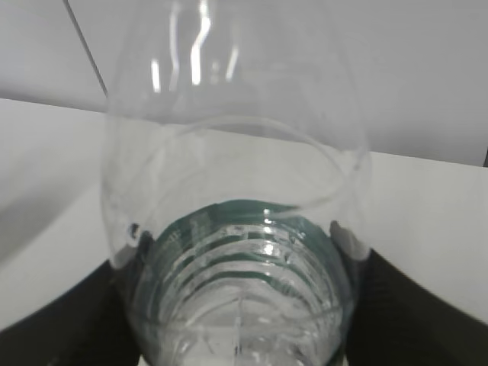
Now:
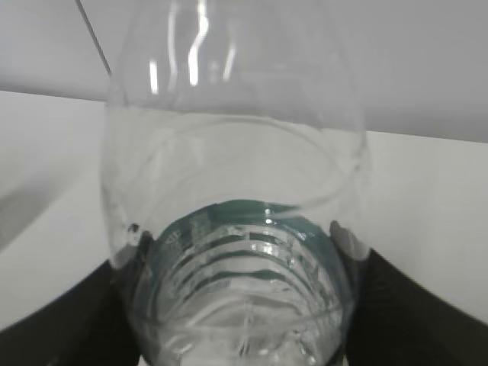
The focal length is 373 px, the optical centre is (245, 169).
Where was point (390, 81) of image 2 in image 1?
[378, 97]
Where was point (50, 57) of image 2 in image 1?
[48, 63]
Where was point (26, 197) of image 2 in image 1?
[29, 203]
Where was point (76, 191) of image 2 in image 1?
[78, 197]
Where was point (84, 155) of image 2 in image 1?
[84, 162]
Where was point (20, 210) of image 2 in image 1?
[24, 216]
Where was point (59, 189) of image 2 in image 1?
[62, 195]
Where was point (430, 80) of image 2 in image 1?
[415, 98]
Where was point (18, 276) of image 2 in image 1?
[26, 281]
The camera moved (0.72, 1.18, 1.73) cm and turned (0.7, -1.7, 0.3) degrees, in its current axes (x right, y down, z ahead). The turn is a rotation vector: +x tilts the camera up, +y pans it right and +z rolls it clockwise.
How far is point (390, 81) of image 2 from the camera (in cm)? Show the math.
Match in image 1: (378, 97)
Lens distortion: small
Corrected for the turn = (378, 97) rotated by (-0.7, 1.7, -0.3) degrees = (390, 100)
Shift in y = 100 - 81 = 19 px
Pixels from centre = 100 - 169 = -69 px
Depth = (focal length · move down - pixels from centre · move ahead) / shift = (373 · 1.18 - (-69) · 1.73) / 19 = (440.14 - (-119.37)) / 19 = 559.51 / 19 = 29.4 cm
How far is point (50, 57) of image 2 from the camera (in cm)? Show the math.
Match in image 1: (48, 63)
Lens distortion: small
Corrected for the turn = (48, 63) rotated by (-0.7, 1.7, -0.3) degrees = (62, 70)
Shift in y = 70 - 57 = 13 px
Pixels from centre = 70 - 169 = -99 px
Depth = (focal length · move down - pixels from centre · move ahead) / shift = (373 · 1.18 - (-99) · 1.73) / 13 = (440.14 - (-171.27)) / 13 = 611.41 / 13 = 47.0 cm
